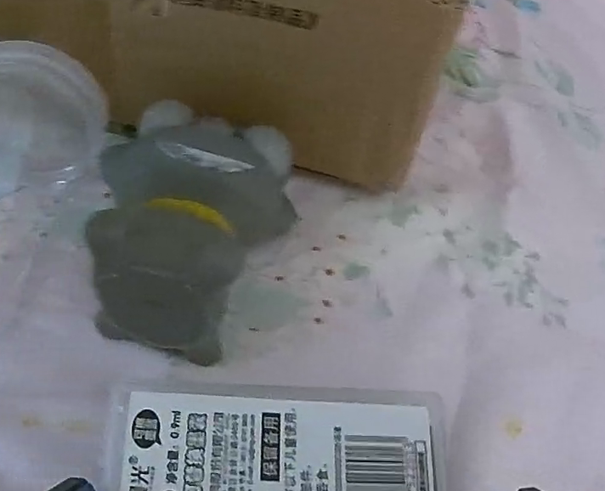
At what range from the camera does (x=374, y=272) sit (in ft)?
0.629

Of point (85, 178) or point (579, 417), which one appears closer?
point (579, 417)

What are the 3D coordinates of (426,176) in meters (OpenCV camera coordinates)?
(0.043, -0.025, 0.219)

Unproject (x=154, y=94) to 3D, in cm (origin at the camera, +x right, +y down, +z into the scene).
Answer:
(-4.6, -4.8, 19.3)

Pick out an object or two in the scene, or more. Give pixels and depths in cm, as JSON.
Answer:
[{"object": "grey toy", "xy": [183, 219], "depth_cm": 15.3}, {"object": "pink cloth", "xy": [583, 270], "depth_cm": 20.5}, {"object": "cardboard box", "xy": [158, 15], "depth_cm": 16.9}]

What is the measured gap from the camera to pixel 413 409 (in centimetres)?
16.7

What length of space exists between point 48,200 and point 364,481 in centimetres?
13.1

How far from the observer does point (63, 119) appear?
0.557ft

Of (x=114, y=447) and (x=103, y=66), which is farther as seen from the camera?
(x=103, y=66)

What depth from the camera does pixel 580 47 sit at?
297 millimetres

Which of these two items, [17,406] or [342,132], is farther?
[342,132]

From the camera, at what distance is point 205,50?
17.5cm

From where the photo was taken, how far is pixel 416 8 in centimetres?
15.0

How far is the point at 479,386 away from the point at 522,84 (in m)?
0.153

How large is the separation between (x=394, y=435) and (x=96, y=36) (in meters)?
0.145

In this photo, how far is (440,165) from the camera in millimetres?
224

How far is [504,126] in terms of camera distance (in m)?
0.244

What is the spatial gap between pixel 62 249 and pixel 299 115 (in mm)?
81
